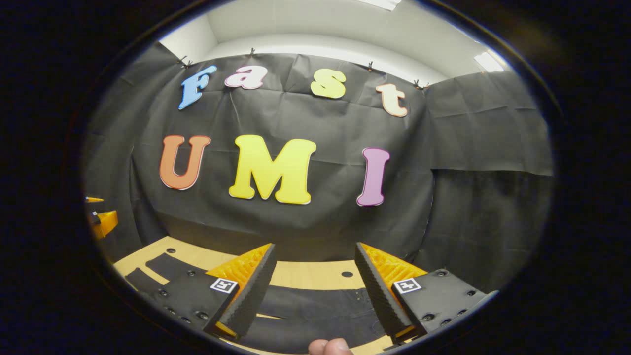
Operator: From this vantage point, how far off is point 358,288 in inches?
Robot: 18.7 in
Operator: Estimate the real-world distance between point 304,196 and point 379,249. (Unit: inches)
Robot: 21.3 in
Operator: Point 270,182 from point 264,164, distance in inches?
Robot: 3.3 in
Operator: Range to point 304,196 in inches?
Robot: 25.0 in
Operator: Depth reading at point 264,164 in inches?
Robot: 23.7 in
